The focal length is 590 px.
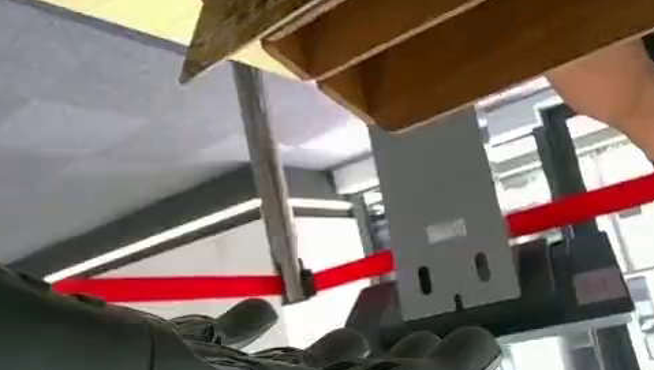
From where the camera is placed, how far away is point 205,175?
3442mm

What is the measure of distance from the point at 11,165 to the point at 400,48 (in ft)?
9.409

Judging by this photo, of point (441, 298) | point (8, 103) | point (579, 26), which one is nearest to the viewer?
point (579, 26)

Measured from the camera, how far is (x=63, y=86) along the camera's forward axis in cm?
210.2

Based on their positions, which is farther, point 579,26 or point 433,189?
point 433,189

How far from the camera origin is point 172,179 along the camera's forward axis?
3385 mm

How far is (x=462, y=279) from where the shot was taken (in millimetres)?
995

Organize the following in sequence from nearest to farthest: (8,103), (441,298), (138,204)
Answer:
(441,298), (8,103), (138,204)

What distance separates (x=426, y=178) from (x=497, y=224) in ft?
0.502

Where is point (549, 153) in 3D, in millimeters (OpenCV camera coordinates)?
(1270, -178, 3351)

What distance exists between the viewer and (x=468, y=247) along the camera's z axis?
100.3 cm

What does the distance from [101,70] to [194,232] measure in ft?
5.531

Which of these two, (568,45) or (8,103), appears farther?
(8,103)

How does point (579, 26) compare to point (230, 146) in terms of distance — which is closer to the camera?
point (579, 26)

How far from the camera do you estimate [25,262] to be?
430.8 centimetres

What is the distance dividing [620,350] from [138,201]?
112.49 inches

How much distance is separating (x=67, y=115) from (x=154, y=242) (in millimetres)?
1535

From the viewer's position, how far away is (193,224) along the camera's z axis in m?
3.573

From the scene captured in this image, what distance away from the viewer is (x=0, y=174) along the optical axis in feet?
9.054

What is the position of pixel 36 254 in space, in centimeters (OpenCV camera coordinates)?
(-209.9, 50.5, 427.5)

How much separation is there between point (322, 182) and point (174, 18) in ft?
11.638

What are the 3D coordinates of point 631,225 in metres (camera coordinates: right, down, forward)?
(1.966, 0.266, 3.761)

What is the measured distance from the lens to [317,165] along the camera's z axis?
3765 mm
